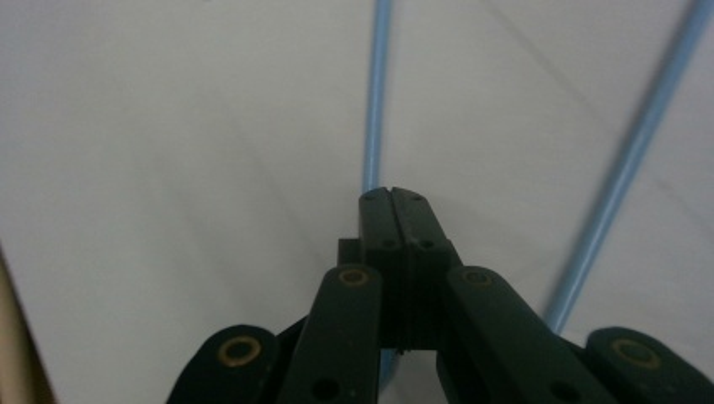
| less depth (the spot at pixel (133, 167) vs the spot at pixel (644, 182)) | The spot at pixel (644, 182). |
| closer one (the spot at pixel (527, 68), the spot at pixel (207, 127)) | The spot at pixel (527, 68). |
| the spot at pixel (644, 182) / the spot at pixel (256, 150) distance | 4.7 inches. |
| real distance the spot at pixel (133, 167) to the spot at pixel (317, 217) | 3.0 inches. |
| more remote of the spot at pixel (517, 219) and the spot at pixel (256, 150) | The spot at pixel (256, 150). |
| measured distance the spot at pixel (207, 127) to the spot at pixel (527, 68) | 4.3 inches. |
